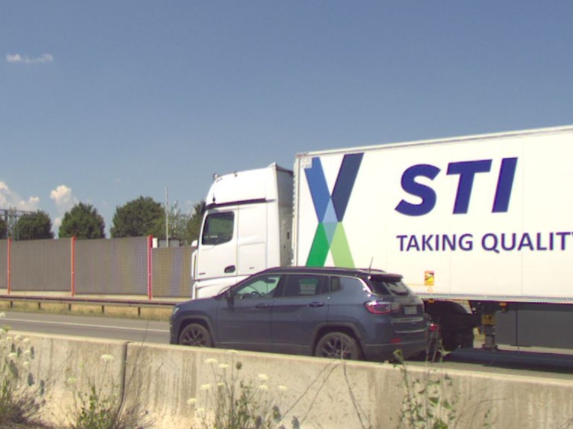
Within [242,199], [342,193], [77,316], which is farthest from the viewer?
[77,316]

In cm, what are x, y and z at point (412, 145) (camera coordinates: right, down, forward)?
(230, -124, 1476)

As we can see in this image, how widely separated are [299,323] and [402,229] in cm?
404

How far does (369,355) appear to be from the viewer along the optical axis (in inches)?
425

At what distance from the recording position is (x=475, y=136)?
14387 millimetres

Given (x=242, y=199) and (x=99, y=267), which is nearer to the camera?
(x=242, y=199)

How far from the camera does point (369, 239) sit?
14994 mm

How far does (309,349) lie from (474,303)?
2.37 metres

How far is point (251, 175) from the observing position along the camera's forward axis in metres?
16.8

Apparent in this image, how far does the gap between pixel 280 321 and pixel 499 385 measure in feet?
10.4

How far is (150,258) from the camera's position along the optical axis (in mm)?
38879

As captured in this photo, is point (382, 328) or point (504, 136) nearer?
point (382, 328)

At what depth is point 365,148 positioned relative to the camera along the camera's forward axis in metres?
15.2

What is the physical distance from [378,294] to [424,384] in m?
1.40

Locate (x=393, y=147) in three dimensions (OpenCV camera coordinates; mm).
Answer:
(1969, -1235, 14916)

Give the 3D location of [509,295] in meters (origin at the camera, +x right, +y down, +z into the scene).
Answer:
(3.73, 1.37, 13.59)

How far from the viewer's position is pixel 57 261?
4261 cm

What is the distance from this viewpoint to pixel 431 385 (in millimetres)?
10944

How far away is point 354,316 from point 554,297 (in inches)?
161

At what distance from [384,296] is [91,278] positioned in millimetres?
32610

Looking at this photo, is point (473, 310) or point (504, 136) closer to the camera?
point (473, 310)

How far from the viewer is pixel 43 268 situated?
4316 cm

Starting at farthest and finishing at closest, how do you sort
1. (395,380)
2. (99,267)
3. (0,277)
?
(0,277) → (99,267) → (395,380)
